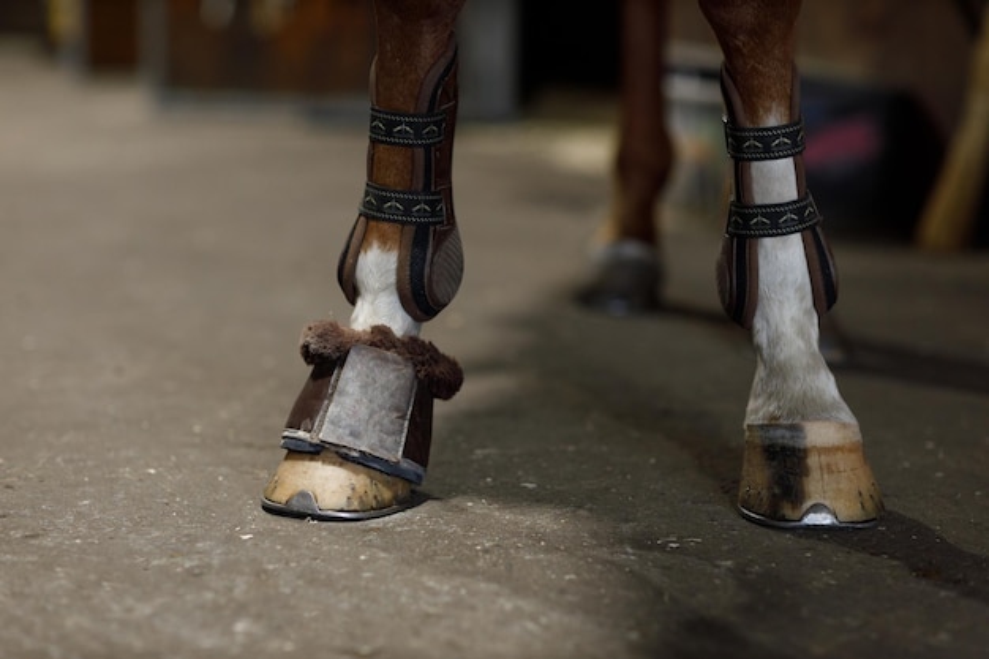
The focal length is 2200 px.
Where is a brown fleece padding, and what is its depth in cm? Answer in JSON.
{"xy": [389, 342], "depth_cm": 198.0}
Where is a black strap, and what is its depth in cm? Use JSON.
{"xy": [771, 218], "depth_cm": 198.0}
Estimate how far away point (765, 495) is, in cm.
196.8
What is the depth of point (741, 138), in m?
1.990
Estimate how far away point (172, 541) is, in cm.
190.5
